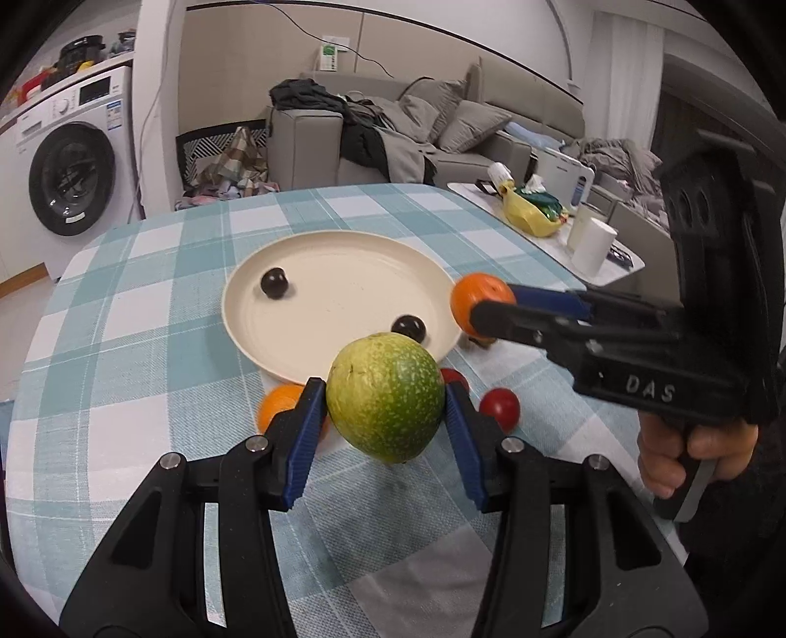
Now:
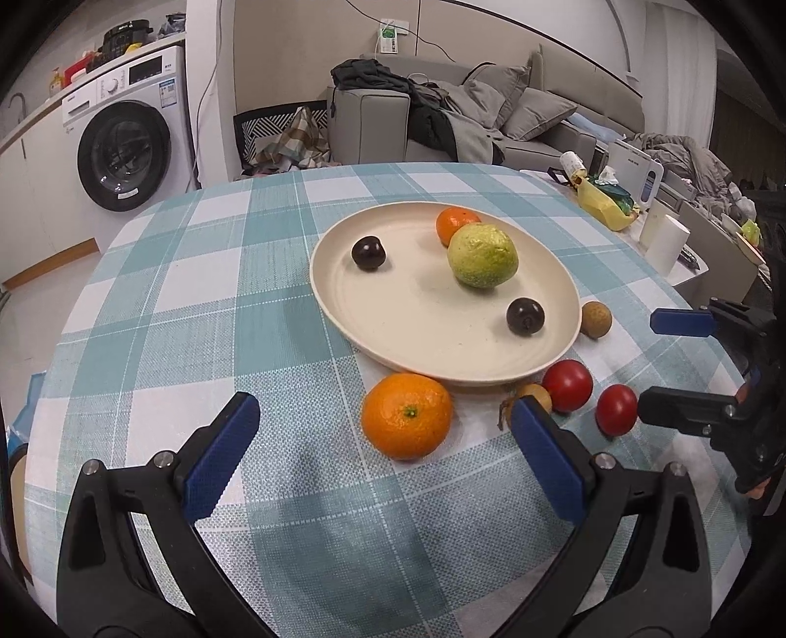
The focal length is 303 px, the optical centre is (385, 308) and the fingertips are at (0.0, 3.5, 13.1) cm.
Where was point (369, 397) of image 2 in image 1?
[262, 404]
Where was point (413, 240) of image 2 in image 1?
[318, 266]
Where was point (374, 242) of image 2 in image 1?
[278, 273]
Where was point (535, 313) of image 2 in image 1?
[415, 329]
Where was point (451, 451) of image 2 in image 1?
[334, 448]
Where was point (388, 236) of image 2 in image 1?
[295, 264]
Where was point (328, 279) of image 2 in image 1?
[240, 307]
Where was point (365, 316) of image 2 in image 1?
[268, 338]
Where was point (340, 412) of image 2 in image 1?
[246, 418]
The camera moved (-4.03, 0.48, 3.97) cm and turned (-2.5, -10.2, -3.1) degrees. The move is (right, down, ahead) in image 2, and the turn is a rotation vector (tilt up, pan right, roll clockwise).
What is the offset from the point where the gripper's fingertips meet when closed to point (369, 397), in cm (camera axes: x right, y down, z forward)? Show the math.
Match in image 1: (262, 404)
Lens distortion: too large to triangulate
Estimated depth ≈ 14.6 cm
Right of the camera = (x − centre x) × depth / focal length = (369 − 385) × 14.6 / 303 = -0.8 cm
Down from the camera = (y − centre y) × depth / focal length = (397 − 308) × 14.6 / 303 = 4.3 cm
From the fingertips = (right, down, depth) − fingertips = (-0.8, 4.3, 14.6) − (0.0, 3.5, 13.1) = (-0.8, 0.8, 1.5) cm
Between the fingers? maybe
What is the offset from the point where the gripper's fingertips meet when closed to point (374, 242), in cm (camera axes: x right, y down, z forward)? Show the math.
Match in image 1: (278, 273)
Lens distortion: too large to triangulate
Estimated depth ≈ 24.8 cm
Right of the camera = (x − centre x) × depth / focal length = (374 − 385) × 24.8 / 303 = -0.9 cm
Down from the camera = (y − centre y) × depth / focal length = (242 − 308) × 24.8 / 303 = -5.4 cm
From the fingertips = (right, down, depth) − fingertips = (-0.9, -5.4, 24.8) − (0.0, 3.5, 13.1) = (-0.9, -8.9, 11.7) cm
Between the fingers? no
